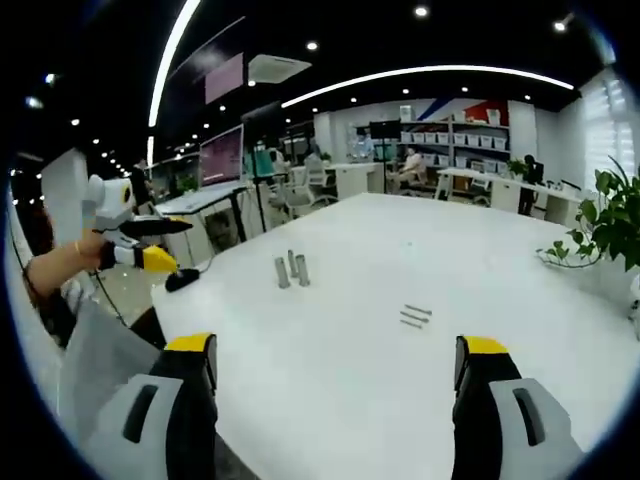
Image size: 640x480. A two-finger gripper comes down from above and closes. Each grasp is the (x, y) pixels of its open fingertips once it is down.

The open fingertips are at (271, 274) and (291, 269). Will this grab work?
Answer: Yes

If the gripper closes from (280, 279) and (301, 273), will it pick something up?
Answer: No

